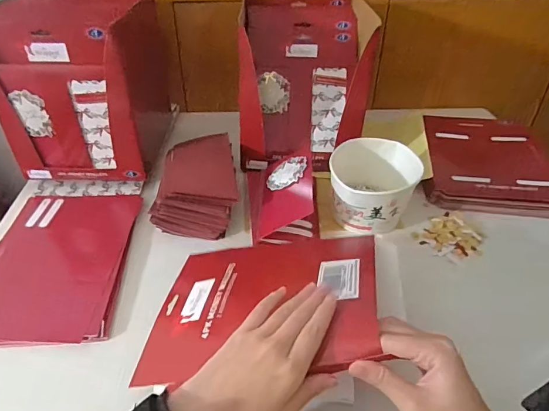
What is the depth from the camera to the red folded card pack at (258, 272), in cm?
42.0
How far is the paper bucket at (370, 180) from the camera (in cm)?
59.9
